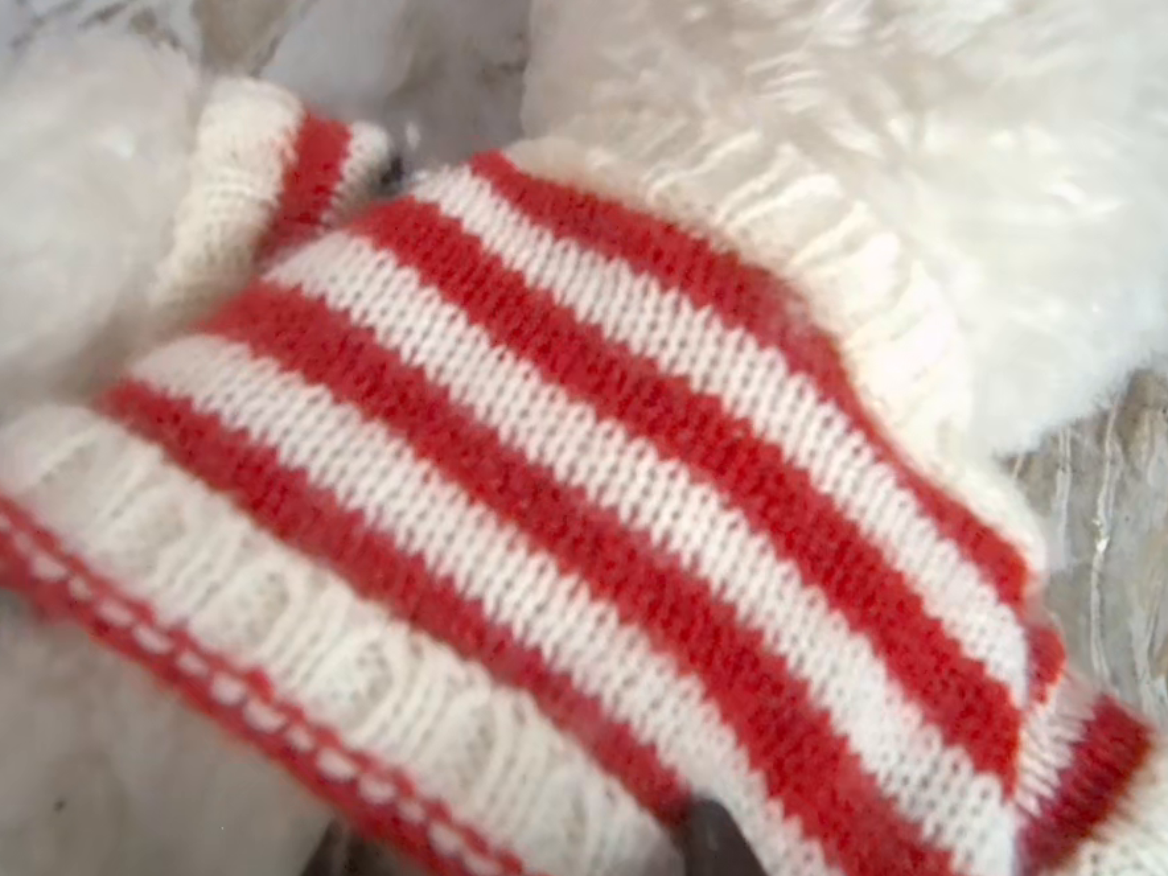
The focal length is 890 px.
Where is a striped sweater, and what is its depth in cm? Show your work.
Location: (494, 514)
Endpoints: (430, 873), (836, 350)
Apparent span = √((836 - 430)² + (873 - 350)²) = 662 px
Real span ≈ 6.6 cm
Distance from the camera = focal length × real span / apparent span = 890 × 6.6 / 662 = 8.9 cm
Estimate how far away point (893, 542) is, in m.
0.098
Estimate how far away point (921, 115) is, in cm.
11.1
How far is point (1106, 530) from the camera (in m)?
0.215
